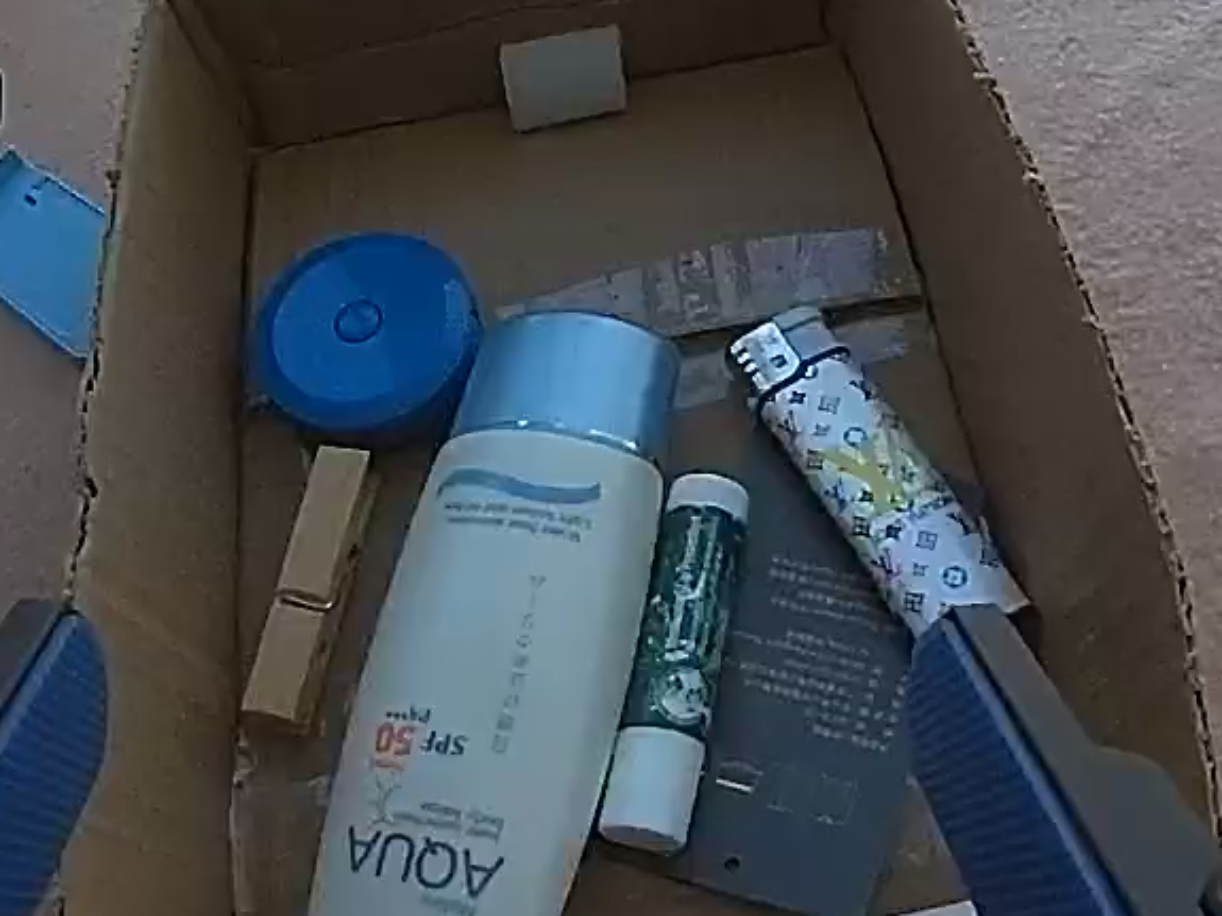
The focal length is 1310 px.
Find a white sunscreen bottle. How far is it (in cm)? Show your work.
Position in the image: (477, 715)
Endpoints: (371, 647), (619, 723)
Size in the image = sqrt((619 - 371)^2 + (723 - 647)^2) = 259 px
Real size ≈ 4.6 cm
Depth = focal length * real size / size in the image = 1310 * 4.6 / 259 = 23.3 cm
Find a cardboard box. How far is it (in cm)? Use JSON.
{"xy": [999, 287], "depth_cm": 23.5}
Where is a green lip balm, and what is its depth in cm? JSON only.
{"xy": [679, 651], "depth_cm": 22.3}
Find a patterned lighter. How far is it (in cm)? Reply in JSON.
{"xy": [870, 470], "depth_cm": 24.3}
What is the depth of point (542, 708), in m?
0.21
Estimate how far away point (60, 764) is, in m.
0.10
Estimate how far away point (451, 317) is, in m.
0.28
